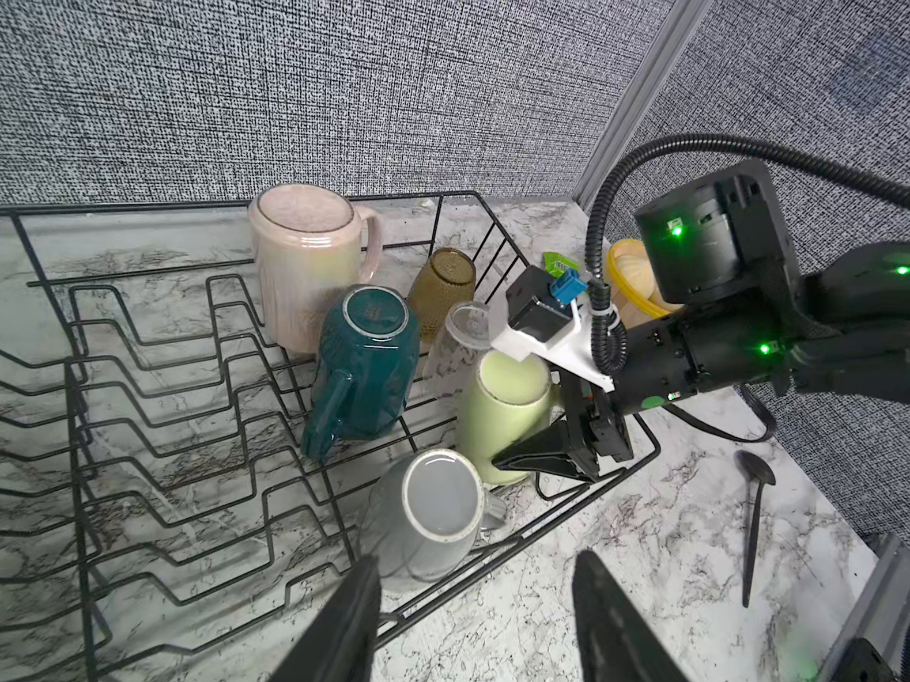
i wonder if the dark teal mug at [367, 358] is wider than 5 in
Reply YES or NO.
NO

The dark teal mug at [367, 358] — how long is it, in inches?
The maximum extent of the dark teal mug at [367, 358] is roughly 4.5 in.

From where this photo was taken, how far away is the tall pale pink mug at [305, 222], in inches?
The distance from the camera to the tall pale pink mug at [305, 222] is 11.6 in.

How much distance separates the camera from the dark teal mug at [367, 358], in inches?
The distance from the camera to the dark teal mug at [367, 358] comes out to 10.3 in.

